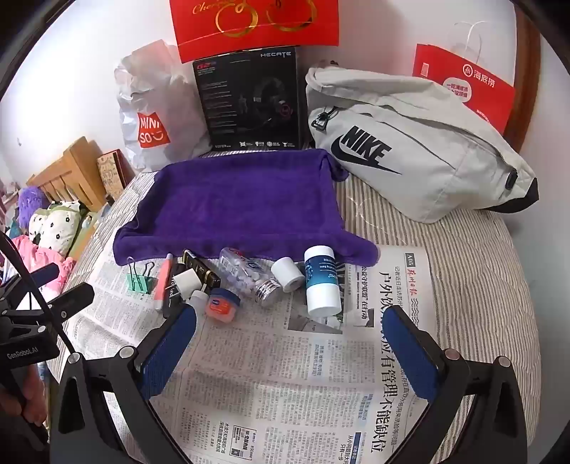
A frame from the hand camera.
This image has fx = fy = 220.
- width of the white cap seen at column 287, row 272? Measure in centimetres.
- about 2.7 cm
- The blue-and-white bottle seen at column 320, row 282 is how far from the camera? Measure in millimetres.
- about 222 mm
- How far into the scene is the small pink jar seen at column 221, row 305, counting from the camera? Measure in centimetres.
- about 22.5 cm
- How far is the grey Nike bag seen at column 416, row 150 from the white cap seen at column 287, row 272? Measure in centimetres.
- about 23.5 cm
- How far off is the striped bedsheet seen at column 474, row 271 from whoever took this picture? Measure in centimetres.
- about 24.3 cm
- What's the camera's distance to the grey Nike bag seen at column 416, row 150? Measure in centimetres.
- about 24.2 cm
